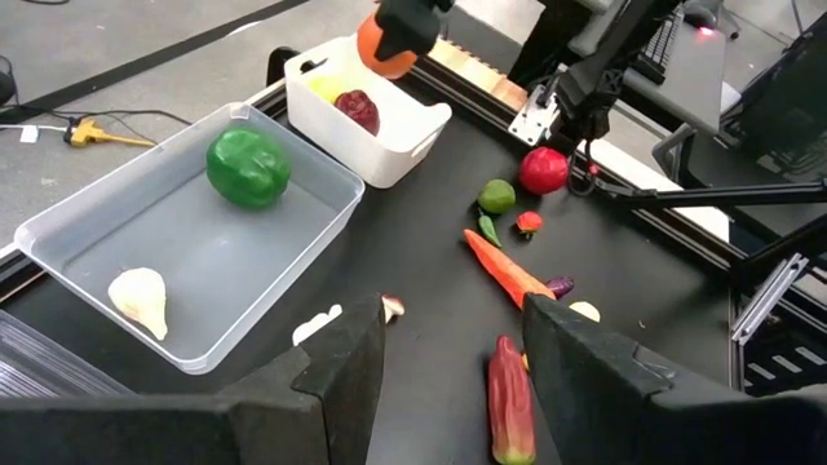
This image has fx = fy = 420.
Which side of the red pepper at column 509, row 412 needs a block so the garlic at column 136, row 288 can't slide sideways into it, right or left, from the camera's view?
left
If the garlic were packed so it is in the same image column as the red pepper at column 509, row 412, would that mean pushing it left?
no
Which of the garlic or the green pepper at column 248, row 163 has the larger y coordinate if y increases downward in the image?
the garlic
